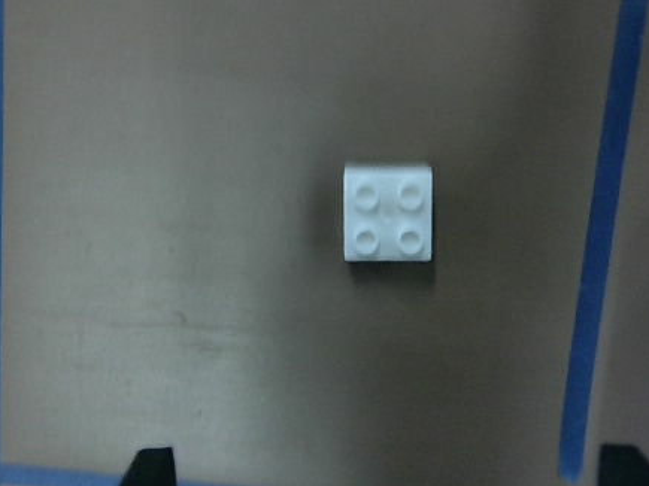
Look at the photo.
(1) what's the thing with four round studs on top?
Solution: a toy building brick
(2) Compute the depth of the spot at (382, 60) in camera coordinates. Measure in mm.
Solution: About 253 millimeters
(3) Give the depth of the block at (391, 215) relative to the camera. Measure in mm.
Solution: About 257 millimeters
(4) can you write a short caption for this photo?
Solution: a small white toy brick sits alone on a plain surface edged with blue strips.
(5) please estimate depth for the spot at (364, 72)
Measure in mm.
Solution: About 255 millimeters
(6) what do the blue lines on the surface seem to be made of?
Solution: they look like strips of adhesive tape.
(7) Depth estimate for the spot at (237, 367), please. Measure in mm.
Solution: About 281 millimeters
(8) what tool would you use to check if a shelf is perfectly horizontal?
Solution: a spirit level
